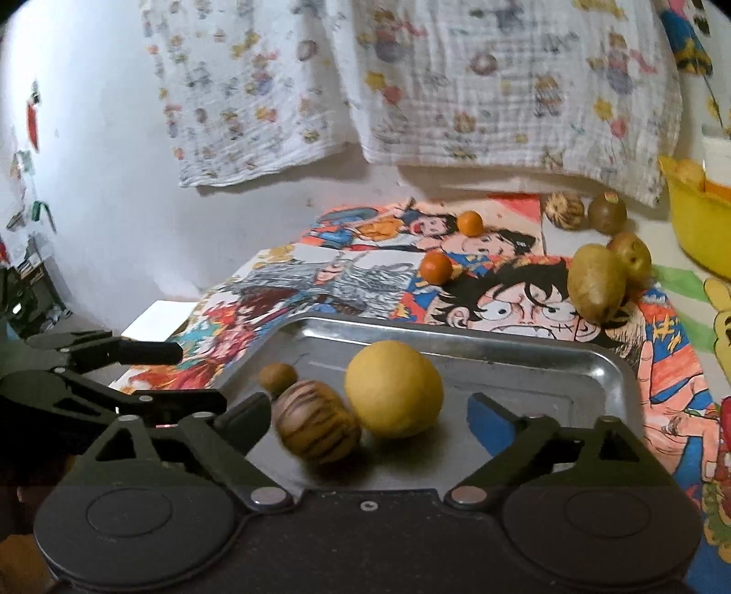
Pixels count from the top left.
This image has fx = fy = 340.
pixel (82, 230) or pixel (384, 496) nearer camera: pixel (384, 496)
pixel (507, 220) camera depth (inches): 16.9
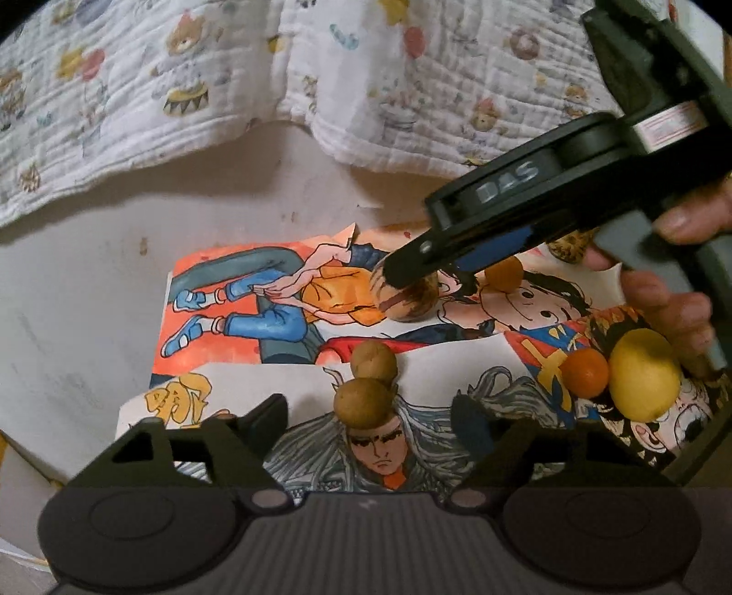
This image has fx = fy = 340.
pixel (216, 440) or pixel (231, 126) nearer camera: pixel (216, 440)
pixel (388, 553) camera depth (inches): 1.7
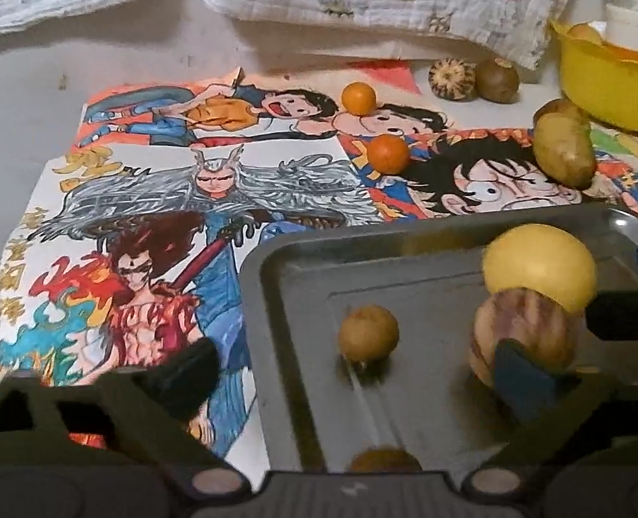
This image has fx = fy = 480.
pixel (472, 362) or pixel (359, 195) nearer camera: pixel (472, 362)
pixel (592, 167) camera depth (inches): 13.3
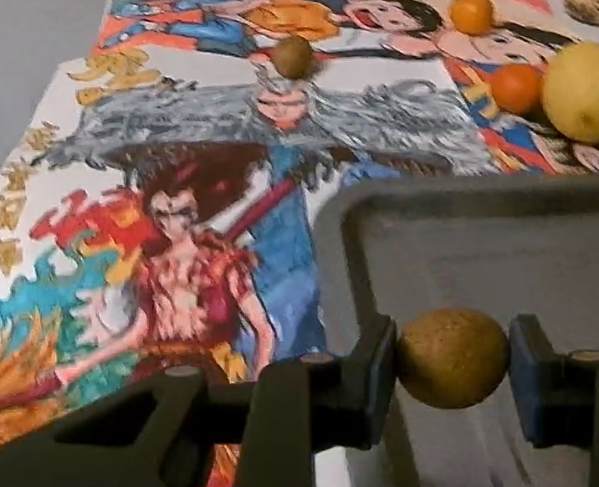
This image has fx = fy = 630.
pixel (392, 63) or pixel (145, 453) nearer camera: pixel (145, 453)
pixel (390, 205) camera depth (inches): 10.7
